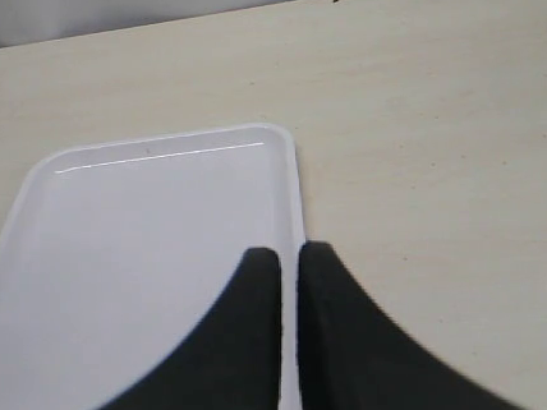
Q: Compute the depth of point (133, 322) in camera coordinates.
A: 34.9 cm.
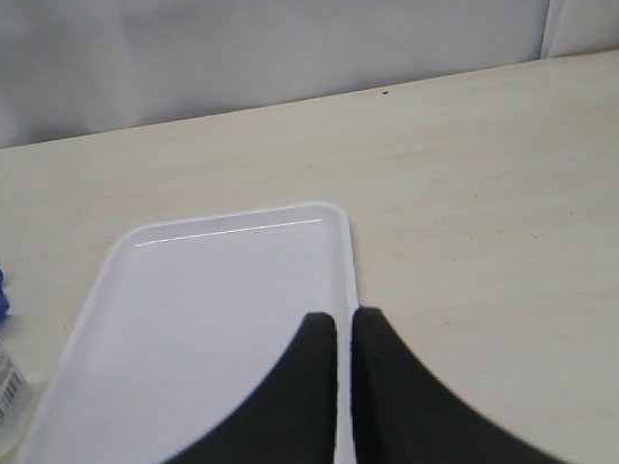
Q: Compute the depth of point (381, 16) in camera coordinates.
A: 60.4 cm.
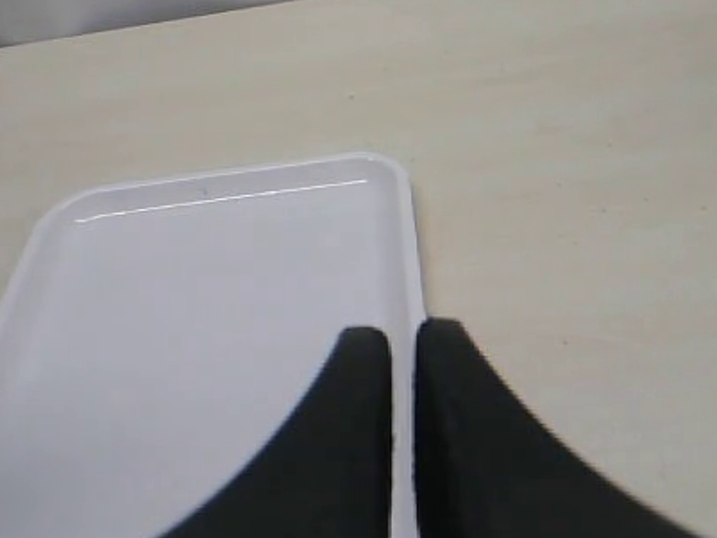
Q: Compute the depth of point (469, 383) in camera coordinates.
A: 9.7 cm.
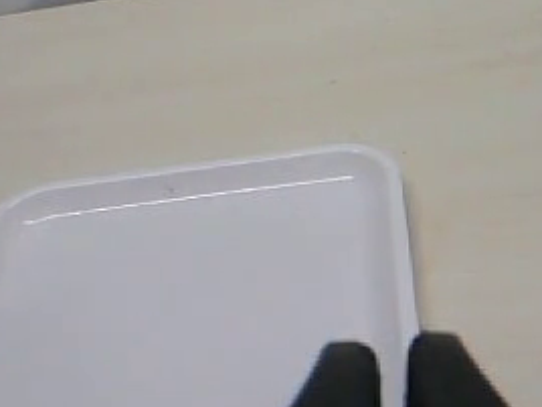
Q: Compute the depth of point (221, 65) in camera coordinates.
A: 57.1 cm.
